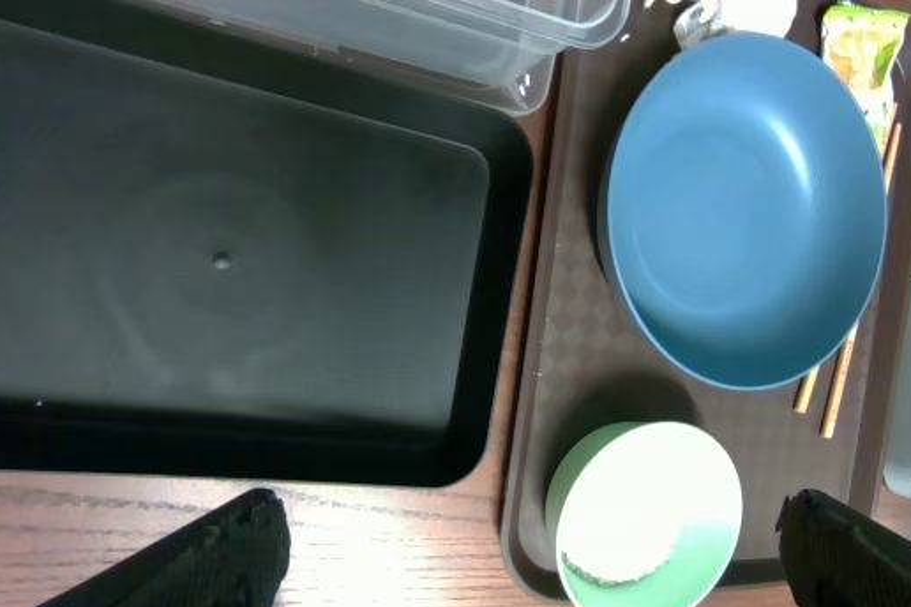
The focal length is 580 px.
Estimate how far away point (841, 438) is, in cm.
42.6
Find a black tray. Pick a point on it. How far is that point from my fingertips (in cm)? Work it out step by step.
Where the fingertips would meet: pixel (527, 521), depth ≈ 9.5 cm
Black tray: pixel (248, 209), depth ≈ 27.3 cm
Forward = object depth - fingertip depth = 27.3 - 9.5 = 17.8 cm
Right of the fingertips ≈ -13.5 cm
Down from the fingertips ≈ -8.6 cm
Total distance = √(forward² + right² + down²) = √(17.8² + (-13.5)² + (-8.6)²) = 23.9 cm
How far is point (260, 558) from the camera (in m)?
0.089
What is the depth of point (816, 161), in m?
0.371
